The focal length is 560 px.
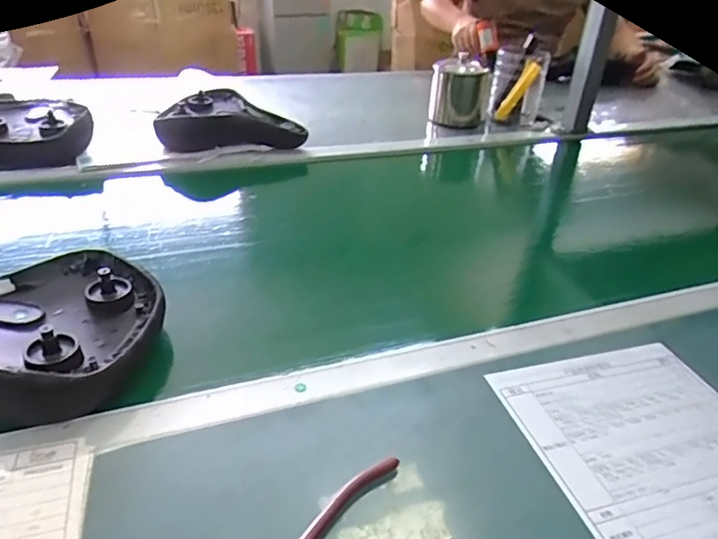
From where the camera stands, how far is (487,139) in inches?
47.46

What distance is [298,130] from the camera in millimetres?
967

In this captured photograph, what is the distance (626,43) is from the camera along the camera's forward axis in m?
2.005

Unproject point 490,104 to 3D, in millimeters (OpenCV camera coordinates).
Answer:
(283, -355, 1200)

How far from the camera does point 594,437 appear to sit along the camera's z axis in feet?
1.559

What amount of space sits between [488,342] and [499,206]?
0.800 meters

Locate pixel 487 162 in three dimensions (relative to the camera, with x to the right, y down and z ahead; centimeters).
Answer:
(28.8, -24.0, 125.0)

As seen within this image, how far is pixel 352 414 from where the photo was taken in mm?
497

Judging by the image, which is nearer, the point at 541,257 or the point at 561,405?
the point at 561,405

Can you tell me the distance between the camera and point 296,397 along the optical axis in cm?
48.9

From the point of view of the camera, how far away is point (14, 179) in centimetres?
86.3

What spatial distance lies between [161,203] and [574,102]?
3.298 ft

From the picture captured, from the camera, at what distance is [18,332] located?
488 millimetres

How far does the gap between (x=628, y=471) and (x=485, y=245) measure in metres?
0.992

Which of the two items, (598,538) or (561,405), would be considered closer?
(598,538)

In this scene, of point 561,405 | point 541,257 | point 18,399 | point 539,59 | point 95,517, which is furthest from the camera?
point 541,257

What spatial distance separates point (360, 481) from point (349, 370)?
0.406ft

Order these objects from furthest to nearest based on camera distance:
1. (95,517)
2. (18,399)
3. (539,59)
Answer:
(539,59), (18,399), (95,517)

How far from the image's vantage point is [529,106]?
3.874ft

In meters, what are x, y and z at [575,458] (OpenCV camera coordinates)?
(0.177, 0.154, 0.455)

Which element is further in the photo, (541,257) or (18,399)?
(541,257)

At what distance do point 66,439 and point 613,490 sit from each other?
429 millimetres

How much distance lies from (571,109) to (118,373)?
100.5 centimetres
